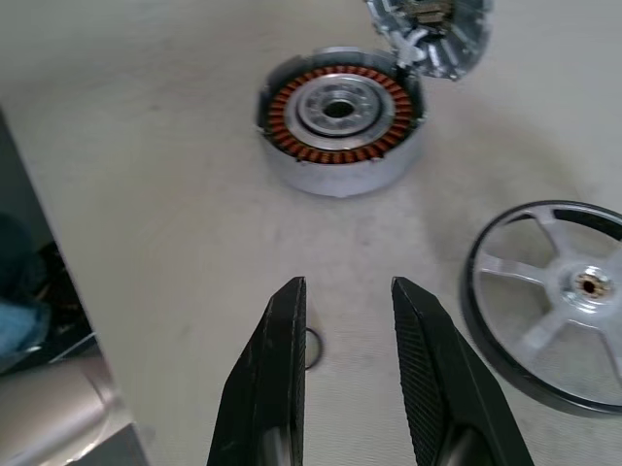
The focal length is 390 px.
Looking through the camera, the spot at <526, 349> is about 14.3 cm away.
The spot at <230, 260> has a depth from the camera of 19.2 cm.
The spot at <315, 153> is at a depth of 19.4 cm.
